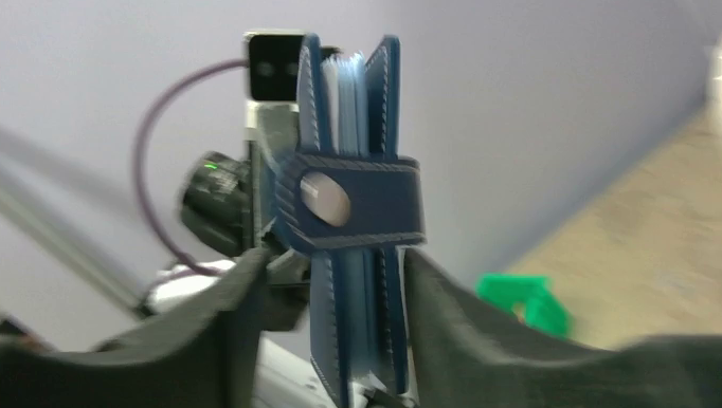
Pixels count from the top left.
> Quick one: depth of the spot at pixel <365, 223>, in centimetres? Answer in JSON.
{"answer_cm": 11.8}
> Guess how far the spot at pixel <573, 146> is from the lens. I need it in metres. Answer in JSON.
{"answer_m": 0.826}
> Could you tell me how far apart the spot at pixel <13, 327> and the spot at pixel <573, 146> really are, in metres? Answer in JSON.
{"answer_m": 1.256}
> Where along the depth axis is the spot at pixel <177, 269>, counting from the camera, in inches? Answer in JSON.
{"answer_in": 20.6}
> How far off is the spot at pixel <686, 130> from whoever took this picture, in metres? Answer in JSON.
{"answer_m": 0.767}
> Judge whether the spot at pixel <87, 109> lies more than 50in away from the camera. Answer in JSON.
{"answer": false}
